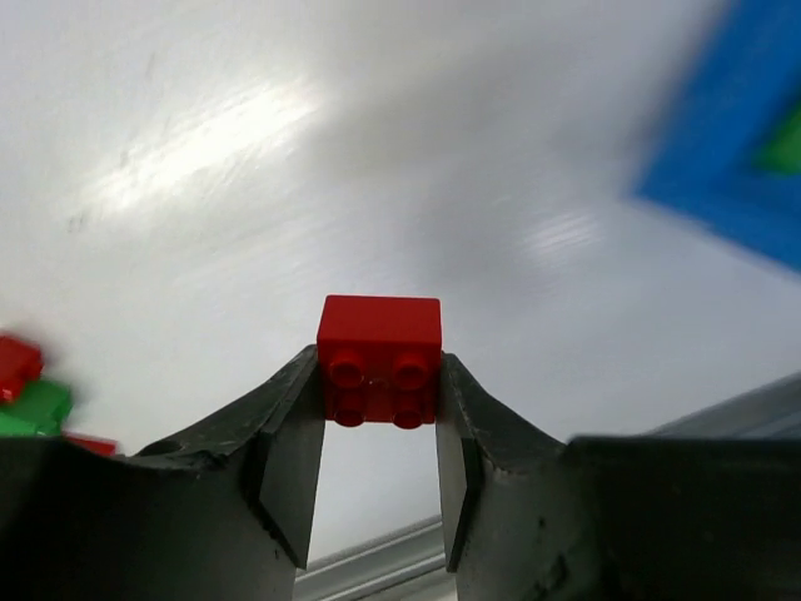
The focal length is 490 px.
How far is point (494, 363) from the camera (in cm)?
26.3
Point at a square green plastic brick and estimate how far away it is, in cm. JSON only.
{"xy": [43, 406], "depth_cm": 22.8}
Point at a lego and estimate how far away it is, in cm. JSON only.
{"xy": [379, 343], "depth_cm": 12.7}
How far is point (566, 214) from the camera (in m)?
0.233
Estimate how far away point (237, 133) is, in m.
0.205
